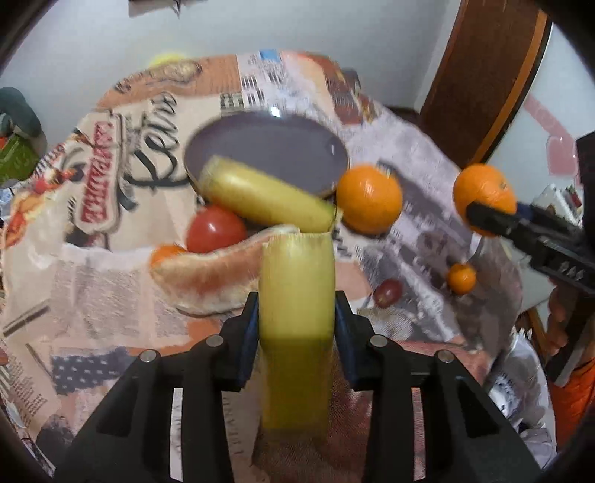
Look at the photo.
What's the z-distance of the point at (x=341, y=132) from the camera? Around 323 millimeters.
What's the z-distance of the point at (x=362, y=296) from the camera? Around 174 millimeters.
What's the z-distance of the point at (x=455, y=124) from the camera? Around 1462 millimeters.
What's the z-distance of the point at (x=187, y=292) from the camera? Around 134 millimeters.
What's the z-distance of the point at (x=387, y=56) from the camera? Around 1235 millimeters.
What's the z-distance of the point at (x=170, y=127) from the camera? Around 284 millimeters.
